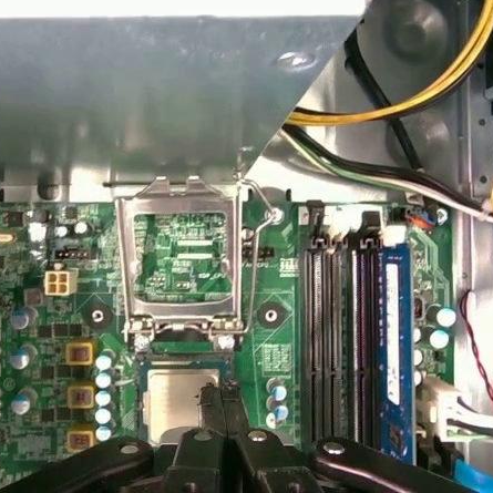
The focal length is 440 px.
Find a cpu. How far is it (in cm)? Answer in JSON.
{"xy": [172, 400], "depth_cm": 18.3}
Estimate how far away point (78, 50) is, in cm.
6.1
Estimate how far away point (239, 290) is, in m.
0.176
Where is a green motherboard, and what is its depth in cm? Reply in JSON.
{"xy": [7, 294], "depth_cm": 19.1}
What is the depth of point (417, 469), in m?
0.088
